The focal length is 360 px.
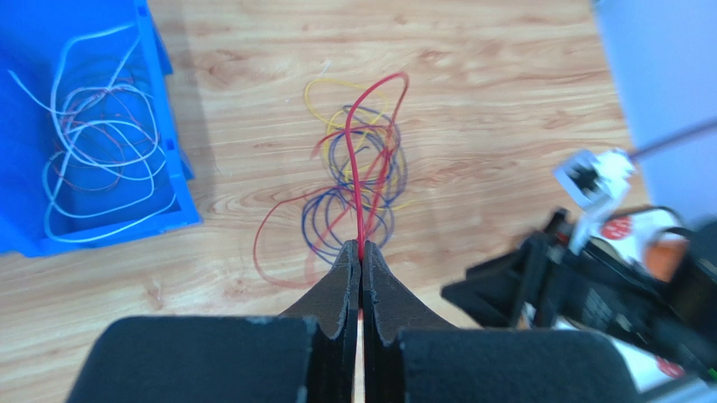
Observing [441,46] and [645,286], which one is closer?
[645,286]

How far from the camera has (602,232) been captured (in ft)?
1.900

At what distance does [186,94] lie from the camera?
44.9cm

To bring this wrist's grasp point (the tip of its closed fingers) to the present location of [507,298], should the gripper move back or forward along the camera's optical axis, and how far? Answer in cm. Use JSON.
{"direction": "forward", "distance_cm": 15.3}

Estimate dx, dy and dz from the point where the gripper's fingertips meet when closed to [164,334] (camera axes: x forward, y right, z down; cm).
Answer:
(-11.7, -1.7, -0.7)

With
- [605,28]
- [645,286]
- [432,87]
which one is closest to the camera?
[645,286]

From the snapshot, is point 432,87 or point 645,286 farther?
point 432,87

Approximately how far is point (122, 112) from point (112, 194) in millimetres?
98

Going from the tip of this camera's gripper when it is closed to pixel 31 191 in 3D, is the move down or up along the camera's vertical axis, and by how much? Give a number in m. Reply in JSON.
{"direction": "up", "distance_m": 0.032}

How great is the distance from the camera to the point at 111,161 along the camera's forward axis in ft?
1.339

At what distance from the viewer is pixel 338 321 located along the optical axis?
7.2 cm

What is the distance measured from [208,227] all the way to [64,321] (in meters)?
0.169

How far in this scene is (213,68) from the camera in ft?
1.521

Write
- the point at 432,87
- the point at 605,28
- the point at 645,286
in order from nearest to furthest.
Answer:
the point at 645,286 → the point at 432,87 → the point at 605,28

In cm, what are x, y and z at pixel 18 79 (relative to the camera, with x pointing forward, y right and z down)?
(36.0, -34.5, -12.5)

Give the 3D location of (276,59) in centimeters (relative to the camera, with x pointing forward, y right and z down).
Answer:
(48.9, -11.8, -19.6)

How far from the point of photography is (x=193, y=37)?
0.463 metres

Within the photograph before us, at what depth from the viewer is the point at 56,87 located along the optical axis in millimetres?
402

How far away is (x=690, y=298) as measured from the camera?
216 mm

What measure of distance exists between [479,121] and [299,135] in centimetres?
27.8

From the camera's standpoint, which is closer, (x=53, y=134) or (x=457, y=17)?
(x=53, y=134)

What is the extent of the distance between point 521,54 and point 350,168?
36.8 cm

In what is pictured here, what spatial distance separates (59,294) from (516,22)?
29.44 inches

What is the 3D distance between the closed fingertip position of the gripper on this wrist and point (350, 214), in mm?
332

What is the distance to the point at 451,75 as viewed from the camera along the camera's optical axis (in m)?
0.560

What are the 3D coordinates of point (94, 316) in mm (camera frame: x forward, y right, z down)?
(386, -288, 120)
